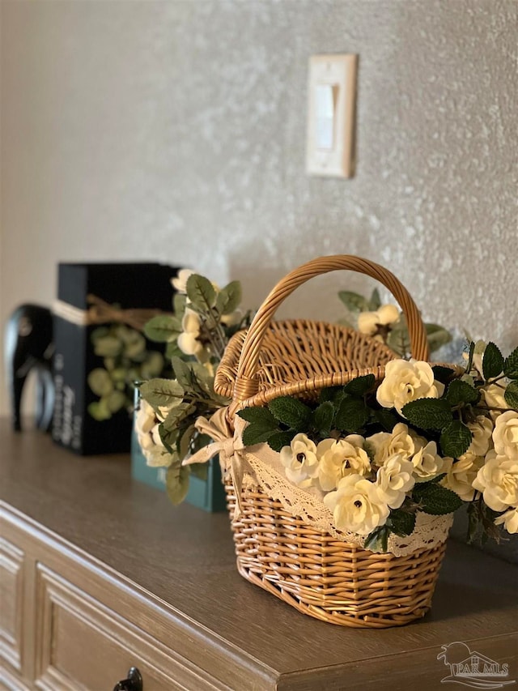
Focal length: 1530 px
Any idea how far the black decorative figurine at (29, 358) is from the artificial flower arrangement at (187, 374), in cm?
Answer:
around 54 cm
Any idea how far the white switch plate at (332, 116) is from the black box at (81, 346), in cm?
Answer:
around 36 cm
Any idea how far the turquoise container at (196, 485) is from the wicker basket at (266, 518), in cm?
Answer:
around 27 cm
